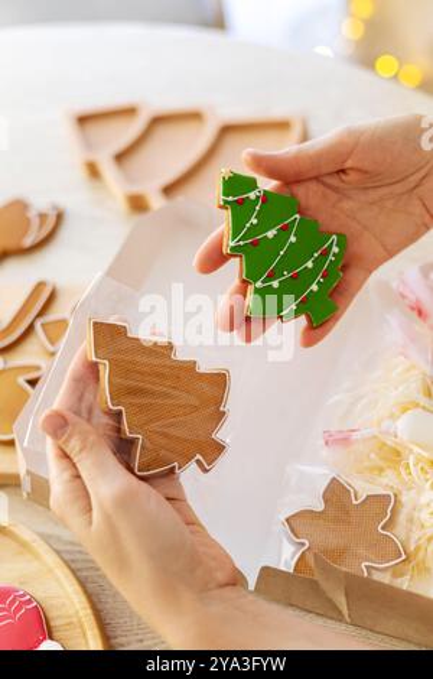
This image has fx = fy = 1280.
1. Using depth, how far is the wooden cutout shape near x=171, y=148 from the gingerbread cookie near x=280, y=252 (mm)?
approximately 263 mm
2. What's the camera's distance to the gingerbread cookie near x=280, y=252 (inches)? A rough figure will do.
approximately 32 in
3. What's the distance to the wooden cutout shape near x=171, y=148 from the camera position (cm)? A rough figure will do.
approximately 104 cm
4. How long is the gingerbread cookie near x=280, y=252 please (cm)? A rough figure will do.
approximately 11 cm
